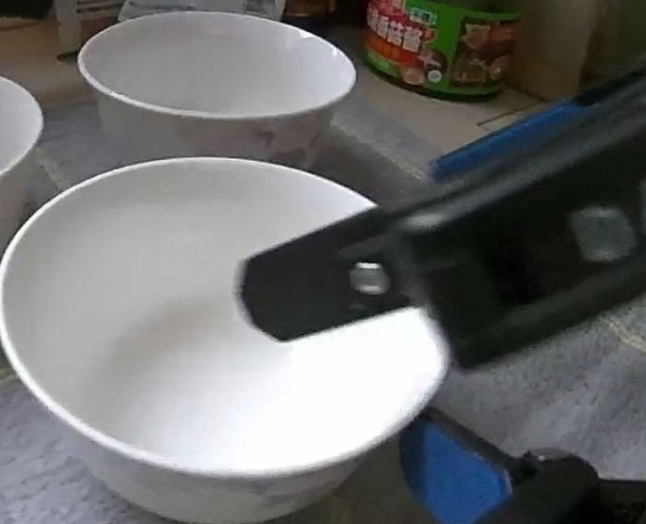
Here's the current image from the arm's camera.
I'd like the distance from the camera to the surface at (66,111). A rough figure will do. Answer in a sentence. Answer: The depth of the surface at (66,111) is 0.32m.
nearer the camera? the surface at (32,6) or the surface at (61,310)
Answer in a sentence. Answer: Checking the surface at (32,6) against the surface at (61,310), the one with less depth is the surface at (61,310).
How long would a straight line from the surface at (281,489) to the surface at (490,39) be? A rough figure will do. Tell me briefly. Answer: Straight-line distance, the surface at (281,489) to the surface at (490,39): 0.34m.
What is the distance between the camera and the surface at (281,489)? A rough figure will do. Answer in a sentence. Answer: In camera coordinates, the surface at (281,489) has a depth of 0.12m.
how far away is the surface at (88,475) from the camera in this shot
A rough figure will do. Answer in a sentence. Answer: The estimated depth of the surface at (88,475) from the camera is 0.17m.
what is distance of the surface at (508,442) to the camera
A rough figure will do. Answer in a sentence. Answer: By my estimate, the surface at (508,442) is 0.21m from the camera.
